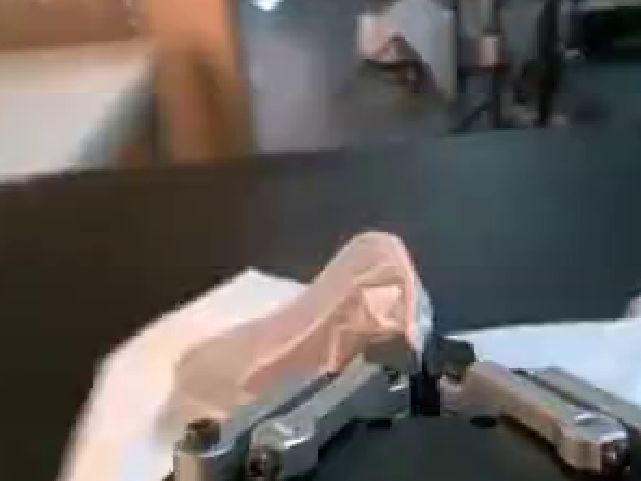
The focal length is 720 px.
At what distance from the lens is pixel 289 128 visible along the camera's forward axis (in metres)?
3.23

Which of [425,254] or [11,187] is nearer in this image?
[425,254]

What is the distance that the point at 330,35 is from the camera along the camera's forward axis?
497.5 cm

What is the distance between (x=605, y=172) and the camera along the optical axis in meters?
0.53

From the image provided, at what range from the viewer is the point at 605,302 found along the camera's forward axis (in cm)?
38.1

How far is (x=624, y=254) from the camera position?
16.63 inches

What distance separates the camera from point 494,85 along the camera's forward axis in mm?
2418

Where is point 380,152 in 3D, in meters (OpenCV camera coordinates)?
(0.053, -0.077, 0.622)

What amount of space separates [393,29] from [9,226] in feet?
9.62

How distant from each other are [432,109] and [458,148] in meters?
2.72

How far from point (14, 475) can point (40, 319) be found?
13.0 centimetres

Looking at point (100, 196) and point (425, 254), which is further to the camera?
point (100, 196)

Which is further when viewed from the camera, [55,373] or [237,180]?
[237,180]

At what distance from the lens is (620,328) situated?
349 mm

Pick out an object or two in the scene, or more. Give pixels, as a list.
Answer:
- white T-shirt (345,313)

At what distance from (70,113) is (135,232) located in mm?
355

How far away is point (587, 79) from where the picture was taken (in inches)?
135.34

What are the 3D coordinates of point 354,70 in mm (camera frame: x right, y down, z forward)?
(199, -976, 4042)
